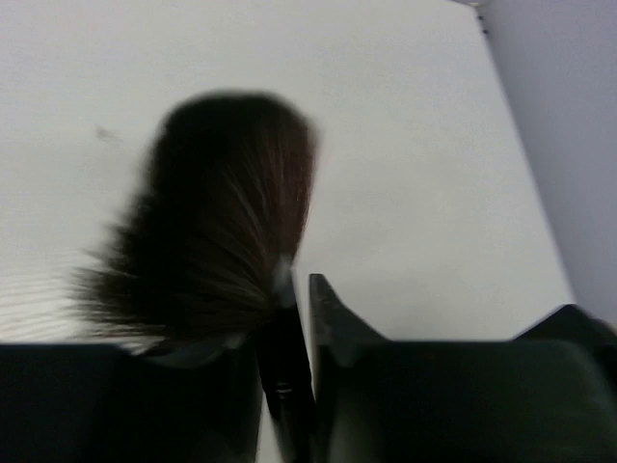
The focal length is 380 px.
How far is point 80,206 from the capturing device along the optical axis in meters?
0.296

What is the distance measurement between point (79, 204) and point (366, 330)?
0.287m

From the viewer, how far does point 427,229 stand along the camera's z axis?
0.468m

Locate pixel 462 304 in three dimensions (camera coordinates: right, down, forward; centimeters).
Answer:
(19.5, 8.3, 46.4)

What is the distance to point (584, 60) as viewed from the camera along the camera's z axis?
22.90 inches

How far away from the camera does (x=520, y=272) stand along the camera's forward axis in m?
0.533

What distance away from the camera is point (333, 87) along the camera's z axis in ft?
1.492

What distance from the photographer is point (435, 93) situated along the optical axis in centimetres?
54.6

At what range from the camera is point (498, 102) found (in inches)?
24.43

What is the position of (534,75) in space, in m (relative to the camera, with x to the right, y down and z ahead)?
(0.399, -0.281, 0.646)

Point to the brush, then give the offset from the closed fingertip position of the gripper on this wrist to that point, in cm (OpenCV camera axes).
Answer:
[217, 221], offset (-2.2, -2.2, -3.2)

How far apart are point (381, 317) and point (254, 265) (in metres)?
0.310

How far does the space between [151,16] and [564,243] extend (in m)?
0.690

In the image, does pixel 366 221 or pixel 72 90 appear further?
pixel 366 221

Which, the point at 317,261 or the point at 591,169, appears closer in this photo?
the point at 317,261

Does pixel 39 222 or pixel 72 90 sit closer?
pixel 39 222

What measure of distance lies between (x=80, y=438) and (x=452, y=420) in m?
0.030

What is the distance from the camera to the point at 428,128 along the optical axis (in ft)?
1.701
